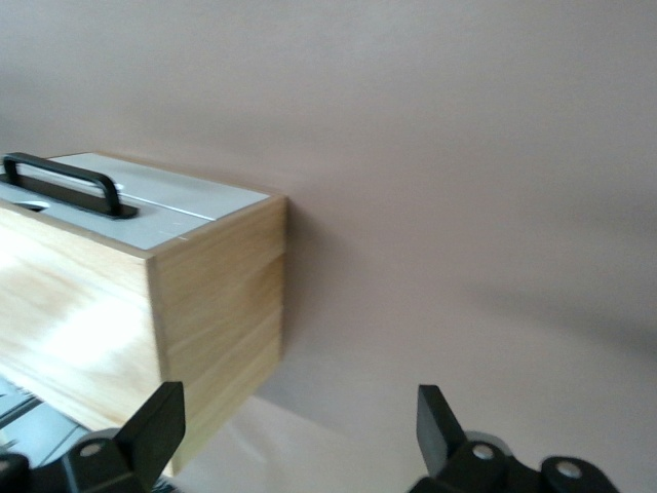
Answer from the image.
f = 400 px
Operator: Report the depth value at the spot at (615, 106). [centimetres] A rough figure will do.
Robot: 31
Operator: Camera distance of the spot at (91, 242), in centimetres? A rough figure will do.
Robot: 33
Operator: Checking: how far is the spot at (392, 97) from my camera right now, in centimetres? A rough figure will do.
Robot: 38
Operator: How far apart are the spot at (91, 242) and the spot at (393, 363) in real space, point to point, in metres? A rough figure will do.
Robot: 0.35
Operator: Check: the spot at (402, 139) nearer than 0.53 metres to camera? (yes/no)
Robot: yes
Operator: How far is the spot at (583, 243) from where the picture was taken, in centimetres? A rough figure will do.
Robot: 35
